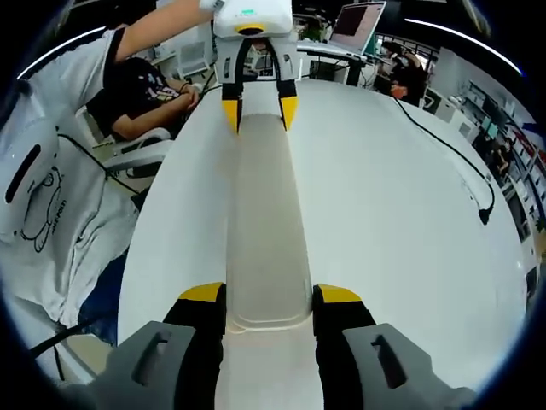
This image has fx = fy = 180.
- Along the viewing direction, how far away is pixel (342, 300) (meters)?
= 0.083
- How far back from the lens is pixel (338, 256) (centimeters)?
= 14.8
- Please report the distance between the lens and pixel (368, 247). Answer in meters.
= 0.153
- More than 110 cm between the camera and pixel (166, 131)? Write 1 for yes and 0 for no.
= 0
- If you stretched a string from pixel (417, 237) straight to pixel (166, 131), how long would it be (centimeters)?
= 67.1
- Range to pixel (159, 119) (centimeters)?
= 49.1
